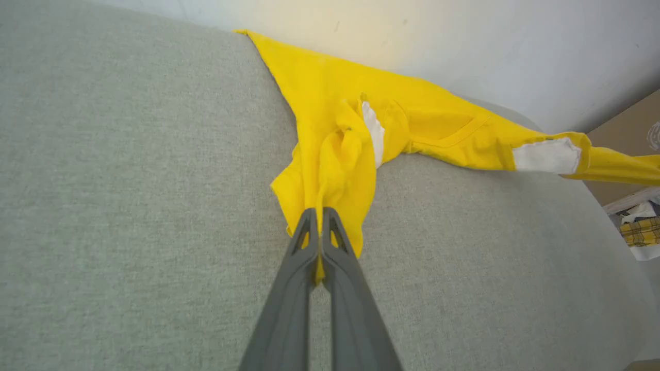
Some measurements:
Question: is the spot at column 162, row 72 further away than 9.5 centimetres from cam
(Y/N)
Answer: Y

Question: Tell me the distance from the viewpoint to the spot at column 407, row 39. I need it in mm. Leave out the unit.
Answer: 513

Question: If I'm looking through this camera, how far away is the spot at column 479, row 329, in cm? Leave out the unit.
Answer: 20.7

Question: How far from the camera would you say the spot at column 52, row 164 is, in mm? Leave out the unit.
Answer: 153

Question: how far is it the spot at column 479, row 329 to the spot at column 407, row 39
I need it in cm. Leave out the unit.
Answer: 51.0

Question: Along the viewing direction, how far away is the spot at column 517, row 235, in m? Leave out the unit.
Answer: 0.279

